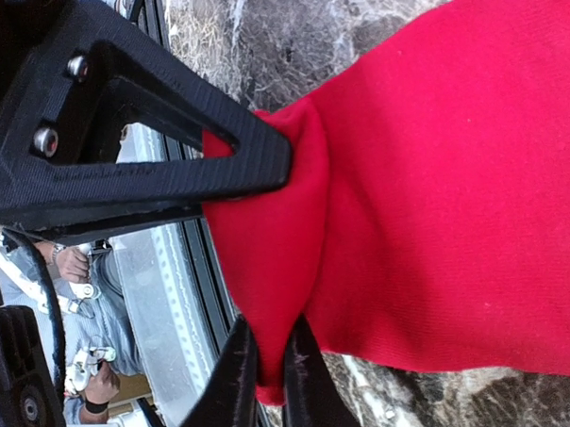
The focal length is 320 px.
> Which way should I jog the tool to line it up with the bright red sock at x=421, y=229, left or right?
1) right
2) left
1)
